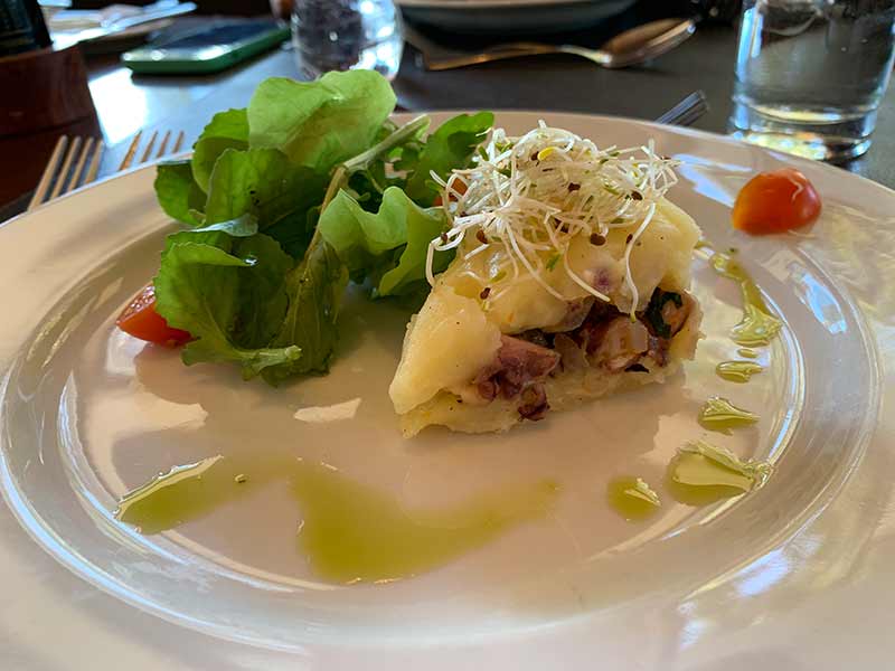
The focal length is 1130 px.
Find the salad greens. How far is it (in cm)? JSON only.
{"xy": [302, 218], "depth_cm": 41.2}
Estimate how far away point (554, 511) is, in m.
0.325
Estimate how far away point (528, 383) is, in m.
0.355
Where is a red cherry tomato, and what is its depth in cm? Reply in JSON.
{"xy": [775, 202], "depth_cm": 40.3}
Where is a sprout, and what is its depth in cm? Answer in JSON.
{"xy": [552, 201], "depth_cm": 36.1}
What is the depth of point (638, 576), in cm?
30.4
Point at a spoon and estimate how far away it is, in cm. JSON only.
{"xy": [604, 55], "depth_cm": 63.2}
